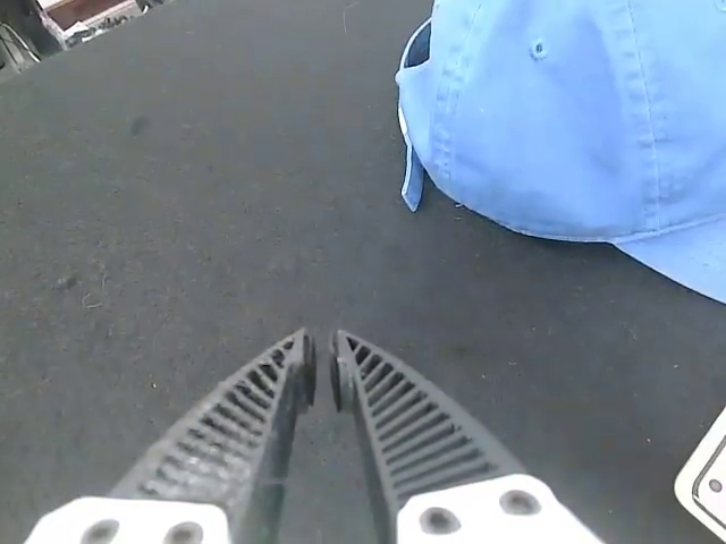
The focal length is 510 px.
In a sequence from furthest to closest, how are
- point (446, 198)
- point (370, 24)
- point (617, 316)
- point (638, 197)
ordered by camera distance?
point (370, 24), point (446, 198), point (617, 316), point (638, 197)

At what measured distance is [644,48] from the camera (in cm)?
17.1

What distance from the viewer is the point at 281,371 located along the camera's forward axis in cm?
11.4

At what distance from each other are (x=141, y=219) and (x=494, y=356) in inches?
7.75

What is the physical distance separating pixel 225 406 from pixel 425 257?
6.68 inches

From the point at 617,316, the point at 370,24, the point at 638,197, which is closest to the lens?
the point at 638,197

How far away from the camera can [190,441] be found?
9.2 cm

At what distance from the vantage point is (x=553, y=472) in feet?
0.69

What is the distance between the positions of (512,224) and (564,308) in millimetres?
46

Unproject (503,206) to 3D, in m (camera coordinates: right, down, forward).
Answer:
(0.065, -0.026, 0.230)

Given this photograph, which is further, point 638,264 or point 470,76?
point 638,264

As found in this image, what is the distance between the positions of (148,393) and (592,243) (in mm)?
222

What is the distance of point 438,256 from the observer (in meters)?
0.26

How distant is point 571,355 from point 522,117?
10.6cm

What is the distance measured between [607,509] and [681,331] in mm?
85

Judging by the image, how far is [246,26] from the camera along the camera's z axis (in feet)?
1.11

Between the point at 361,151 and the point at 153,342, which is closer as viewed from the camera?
the point at 153,342

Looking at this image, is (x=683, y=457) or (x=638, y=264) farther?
(x=638, y=264)

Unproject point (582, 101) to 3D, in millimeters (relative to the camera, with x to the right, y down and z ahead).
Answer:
(83, -60, 189)

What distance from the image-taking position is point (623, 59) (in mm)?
175

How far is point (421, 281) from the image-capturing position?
0.25 m

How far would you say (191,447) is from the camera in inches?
3.57

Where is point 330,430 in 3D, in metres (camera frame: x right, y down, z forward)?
(-0.011, 0.072, 0.225)
